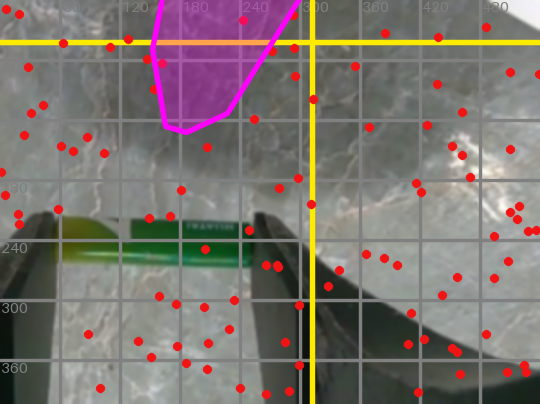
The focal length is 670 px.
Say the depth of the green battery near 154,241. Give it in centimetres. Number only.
14.3
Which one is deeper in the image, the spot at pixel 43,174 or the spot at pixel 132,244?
spot at pixel 43,174
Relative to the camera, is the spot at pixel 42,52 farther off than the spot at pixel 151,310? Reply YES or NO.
NO
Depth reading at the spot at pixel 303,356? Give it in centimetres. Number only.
9.9
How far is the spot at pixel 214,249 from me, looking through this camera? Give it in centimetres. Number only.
14.5
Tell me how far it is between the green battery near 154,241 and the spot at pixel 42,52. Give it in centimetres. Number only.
5.5
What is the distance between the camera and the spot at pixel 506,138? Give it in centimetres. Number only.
14.5
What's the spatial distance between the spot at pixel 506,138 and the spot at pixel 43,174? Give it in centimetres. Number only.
11.2
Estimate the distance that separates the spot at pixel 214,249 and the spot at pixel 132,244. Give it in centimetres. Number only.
1.7
